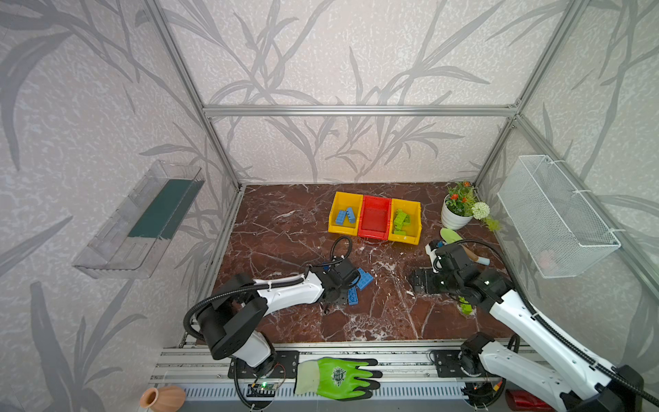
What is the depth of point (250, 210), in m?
1.138
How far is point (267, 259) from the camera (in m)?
0.982
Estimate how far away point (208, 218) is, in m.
1.035
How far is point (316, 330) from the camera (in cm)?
81.8
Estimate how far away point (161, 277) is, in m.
0.781
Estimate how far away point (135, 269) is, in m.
0.541
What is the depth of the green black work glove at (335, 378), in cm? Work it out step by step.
Edge pixels: (296, 377), (374, 380)
Actual size ≈ 22.0 cm
Apparent size = √((374 − 296)² + (380 − 377)²) = 78 px
Focal length ≈ 250 px
Distance = focal length × actual size / apparent size = 250 × 22.0 / 78 = 70.5 cm
